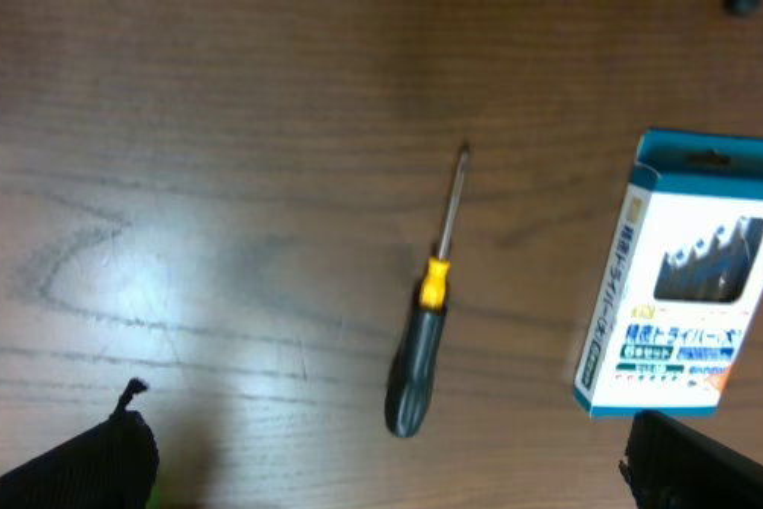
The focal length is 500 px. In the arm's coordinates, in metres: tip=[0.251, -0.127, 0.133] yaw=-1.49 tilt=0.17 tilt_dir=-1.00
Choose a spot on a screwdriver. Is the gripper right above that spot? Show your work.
Screwdriver: at (412, 369)
Going straight down, the gripper lands at: (341, 238)
Gap right in the picture ≈ 0.032 m
Gap up in the picture ≈ -0.066 m
Picture right, in the arm's axes = (cos(yaw), sin(yaw)) = (cos(-1.49), sin(-1.49)) = (0.081, -0.997)
Picture up, in the arm's axes = (-sin(yaw), cos(yaw)) = (0.997, 0.081)
Move = gap right × picture right + gap up × picture up = 0.032 × (0.081, -0.997) + (-0.066) × (0.997, 0.081) = (-0.063, -0.037) m
New position = tip + move = (0.251, -0.127) + (-0.063, -0.037) = (0.188, -0.164) m
Distance to move = √((-0.063)² + (-0.037)²) = 0.073 m
Lined up (within 0.02 m)? 0.073 ≥ 0.02, so no
